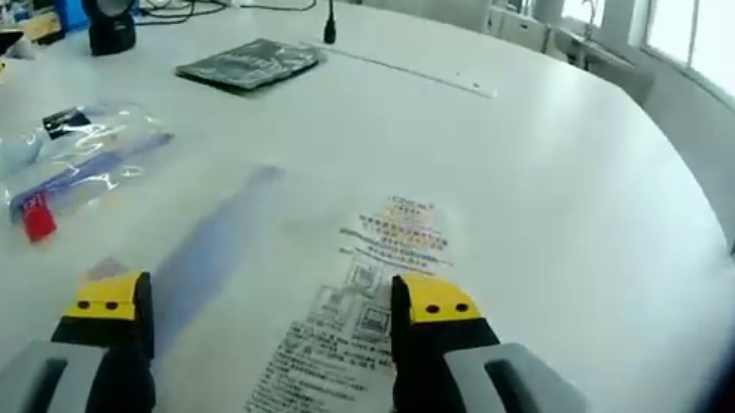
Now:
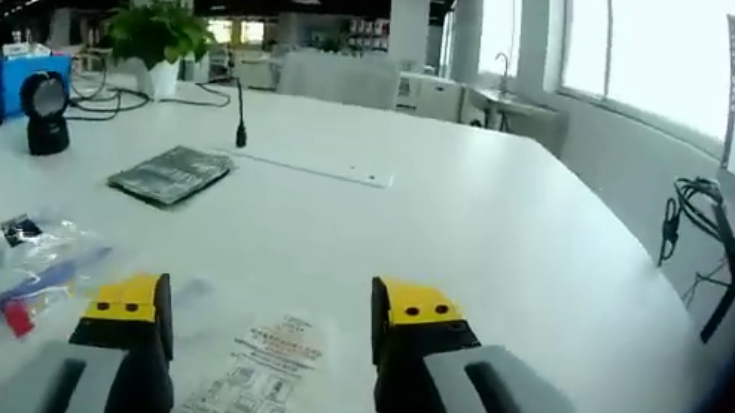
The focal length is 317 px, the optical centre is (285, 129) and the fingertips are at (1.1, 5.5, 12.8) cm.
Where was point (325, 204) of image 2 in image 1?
[427, 102]
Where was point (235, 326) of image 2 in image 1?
[335, 212]
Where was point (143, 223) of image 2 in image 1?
[216, 109]
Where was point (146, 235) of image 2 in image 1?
[220, 121]
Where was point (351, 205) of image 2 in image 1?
[456, 107]
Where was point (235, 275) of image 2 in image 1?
[332, 162]
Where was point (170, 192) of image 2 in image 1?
[250, 78]
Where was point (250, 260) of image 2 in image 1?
[344, 150]
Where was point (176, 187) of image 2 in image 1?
[257, 74]
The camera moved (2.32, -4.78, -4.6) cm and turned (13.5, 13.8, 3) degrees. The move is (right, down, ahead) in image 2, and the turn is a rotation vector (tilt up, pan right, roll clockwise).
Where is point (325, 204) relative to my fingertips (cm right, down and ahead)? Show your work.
Same point in image 1: (427, 102)
Lens distortion: too large to triangulate
Depth by eye ≈ 36.4 cm
Right of the camera ≈ 4.7 cm
Down from the camera ≈ 8.9 cm
From the fingertips = (right, down, depth) - fingertips = (4.7, 8.9, 36.4) - (1.1, 5.5, 12.8) = (3.6, 3.4, 23.6) cm
Would the fingertips close on that exact spot? no
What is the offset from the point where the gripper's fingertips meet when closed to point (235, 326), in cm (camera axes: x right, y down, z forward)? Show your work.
Same point in image 1: (335, 212)
Lens distortion: too large to triangulate
Depth by eye ≈ 18.0 cm
Right of the camera ≈ -3.3 cm
Down from the camera ≈ 13.2 cm
From the fingertips = (right, down, depth) - fingertips = (-3.3, 13.2, 18.0) - (1.1, 5.5, 12.8) = (-4.4, 7.7, 5.2) cm
Would the fingertips close on that exact spot? no
